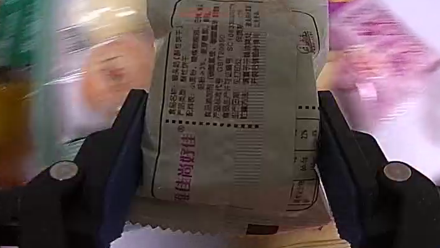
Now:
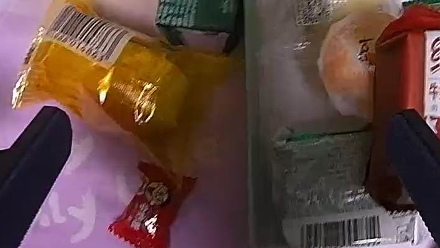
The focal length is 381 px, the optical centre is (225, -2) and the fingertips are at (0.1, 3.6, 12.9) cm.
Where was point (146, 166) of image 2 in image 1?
out of view
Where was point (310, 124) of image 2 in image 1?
[80, 131]
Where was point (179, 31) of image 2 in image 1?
[4, 71]
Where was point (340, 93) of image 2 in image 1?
[96, 104]
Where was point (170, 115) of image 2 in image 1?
out of view
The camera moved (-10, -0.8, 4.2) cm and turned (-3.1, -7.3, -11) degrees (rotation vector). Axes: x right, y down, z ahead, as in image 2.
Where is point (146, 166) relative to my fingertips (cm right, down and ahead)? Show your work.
Same point in image 1: out of view, so can't triangulate
Depth ≈ 16.3 cm
Right of the camera ≈ -3.7 cm
Down from the camera ≈ 7.8 cm
Offset = (right, down, depth) - fingertips = (-3.7, 7.8, 16.3) - (0.1, 3.6, 12.9) = (-3.8, 4.2, 3.4) cm
Is that point where the fingertips would close? no
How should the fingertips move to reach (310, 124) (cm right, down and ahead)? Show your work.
Same point in image 1: (80, 131)
Lens distortion: too large to triangulate
Depth ≈ 16.2 cm
Right of the camera ≈ 3.8 cm
Down from the camera ≈ 5.7 cm
Offset = (right, down, depth) - fingertips = (3.8, 5.7, 16.2) - (0.1, 3.6, 12.9) = (3.7, 2.1, 3.3) cm
Is that point where the fingertips would close? no
